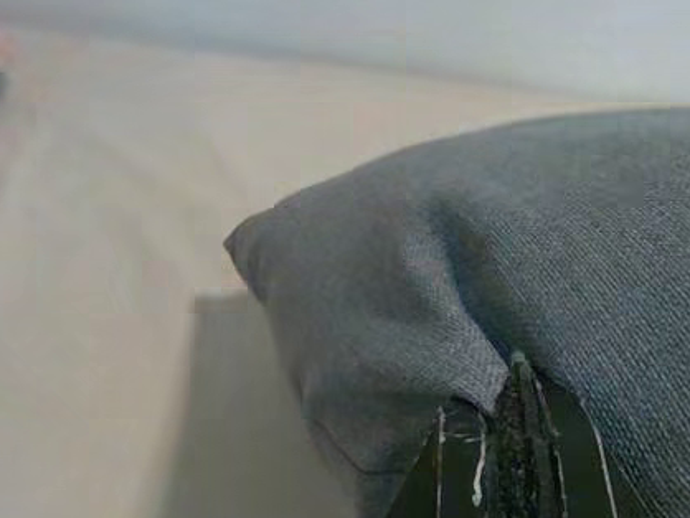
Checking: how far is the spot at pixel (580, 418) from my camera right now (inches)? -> Maybe 3.3 inches.
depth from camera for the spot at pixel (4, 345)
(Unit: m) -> Roughly 0.460 meters from the viewpoint.
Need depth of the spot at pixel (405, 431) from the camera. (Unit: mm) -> Approximately 114 millimeters.
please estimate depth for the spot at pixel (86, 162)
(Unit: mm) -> 625 millimeters from the camera.
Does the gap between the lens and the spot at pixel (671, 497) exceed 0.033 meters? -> yes
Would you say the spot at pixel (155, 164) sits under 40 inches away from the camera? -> yes
